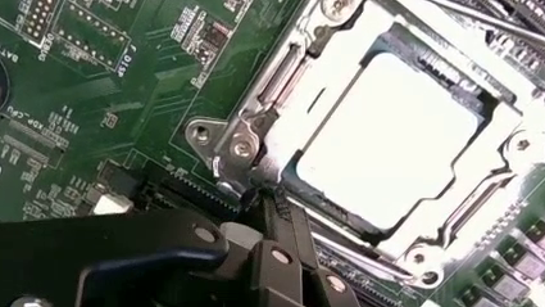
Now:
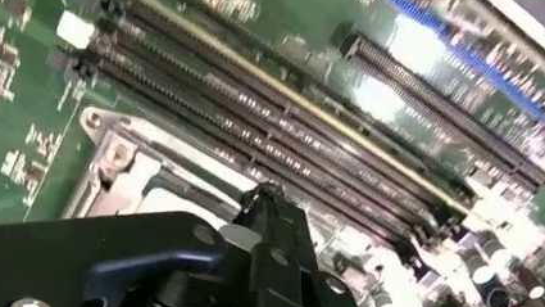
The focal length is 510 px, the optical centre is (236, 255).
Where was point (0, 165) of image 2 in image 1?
[171, 26]
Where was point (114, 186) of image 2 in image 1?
[325, 53]
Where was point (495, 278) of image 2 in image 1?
out of view
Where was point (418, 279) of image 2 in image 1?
out of view
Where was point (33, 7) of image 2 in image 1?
out of view
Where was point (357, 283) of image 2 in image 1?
out of view
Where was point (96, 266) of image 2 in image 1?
on the gripper
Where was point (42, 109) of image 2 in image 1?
out of view
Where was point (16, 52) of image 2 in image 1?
out of view
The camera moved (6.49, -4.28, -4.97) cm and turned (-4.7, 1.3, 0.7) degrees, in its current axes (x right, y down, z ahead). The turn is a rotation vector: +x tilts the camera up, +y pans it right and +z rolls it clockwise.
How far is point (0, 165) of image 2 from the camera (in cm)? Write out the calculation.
In image 1: (171, 26)
Lens distortion: small
With the camera's turn undone = (171, 26) rotated by (4.7, -1.3, -0.7) degrees = (153, -26)
Shift in y = -26 − 165 = -191 px
Pixels from centre = -26 − 255 = -281 px
Depth = (focal length × move down − pixels from centre × move ahead) / shift = (510 × (-4.28) − (-281) × (-4.97)) / (-191) = (-2182.8 − 1396.57) / (-191) = -3579.37 / (-191) = 18.7 cm
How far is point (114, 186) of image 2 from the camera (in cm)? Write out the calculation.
In image 1: (325, 53)
Lens distortion: small
With the camera's turn undone = (325, 53) rotated by (4.7, -1.3, -0.7) degrees = (313, 3)
Shift in x = 313 − 114 = 199 px
Pixels from centre = 313 − 236 = 77 px
Depth = (focal length × move right − pixels from centre × move ahead) / shift = (510 × 6.49 − 77 × (-4.97)) / 199 = (3309.9 − (-382.69)) / 199 = 3692.59 / 199 = 18.6 cm
